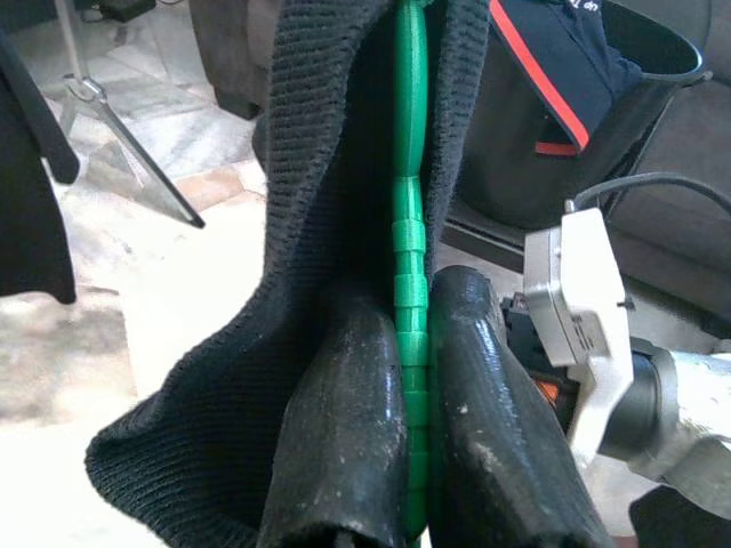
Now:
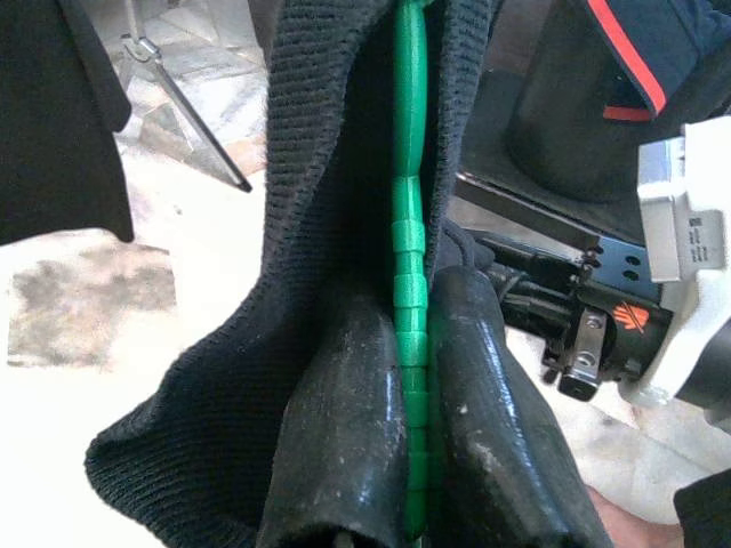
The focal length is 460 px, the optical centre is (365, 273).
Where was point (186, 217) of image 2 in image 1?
[138, 256]
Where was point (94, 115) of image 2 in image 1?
[33, 160]
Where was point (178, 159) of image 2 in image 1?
[127, 196]
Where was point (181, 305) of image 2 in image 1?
[131, 347]
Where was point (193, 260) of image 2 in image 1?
[144, 300]
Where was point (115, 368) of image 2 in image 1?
[61, 418]
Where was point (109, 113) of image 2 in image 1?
[49, 157]
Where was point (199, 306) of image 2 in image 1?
[151, 347]
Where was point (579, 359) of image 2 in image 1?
hidden
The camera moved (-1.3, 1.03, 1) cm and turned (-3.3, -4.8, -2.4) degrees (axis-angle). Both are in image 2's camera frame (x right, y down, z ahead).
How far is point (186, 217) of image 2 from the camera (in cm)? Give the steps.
Same point in image 1: (138, 256)
Lens distortion: small
Without the rotation = (138, 256) rotated by (3.3, 4.8, 2.4) degrees = (185, 222)
Parallax in y = 222 - 217 = 5 px, too small to triangulate
Estimated depth ≈ 102.6 cm
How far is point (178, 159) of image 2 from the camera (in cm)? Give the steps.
Same point in image 1: (127, 196)
Lens distortion: small
Without the rotation = (127, 196) rotated by (3.3, 4.8, 2.4) degrees = (175, 163)
Parallax in y = 163 - 159 = 4 px, too small to triangulate
Estimated depth ≈ 111.7 cm
